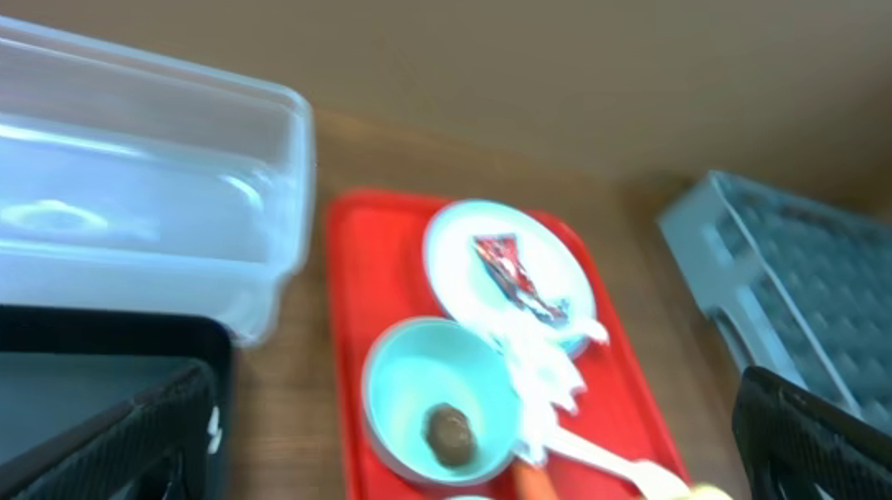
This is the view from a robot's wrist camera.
For a straight-on approach to the white spoon at (582, 449), what lateral and vertical repositioning does the gripper need first?
Options: 86 mm to the right and 307 mm up | 86 mm to the right and 307 mm down | 86 mm to the left and 307 mm up | 86 mm to the left and 307 mm down
86 mm to the right and 307 mm down

Are my finger tips less than 200 mm off from the light blue bowl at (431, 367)?
Options: No | Yes
No

What depth does the camera see the white spoon at (582, 449) at?
Options: 444 mm | 214 mm
444 mm

